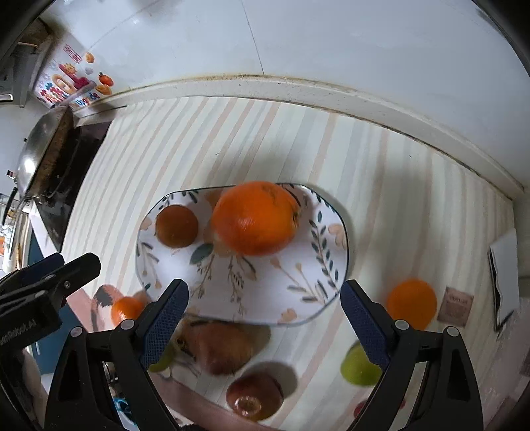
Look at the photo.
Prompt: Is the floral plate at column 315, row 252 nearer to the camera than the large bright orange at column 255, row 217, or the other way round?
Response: the large bright orange

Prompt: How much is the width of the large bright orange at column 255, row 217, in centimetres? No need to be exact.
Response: around 8 cm

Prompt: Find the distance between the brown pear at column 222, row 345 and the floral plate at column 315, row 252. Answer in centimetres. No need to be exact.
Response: around 14 cm

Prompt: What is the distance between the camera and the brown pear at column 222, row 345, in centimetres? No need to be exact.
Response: around 18 cm

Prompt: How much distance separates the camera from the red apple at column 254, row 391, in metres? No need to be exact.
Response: around 0.17 m

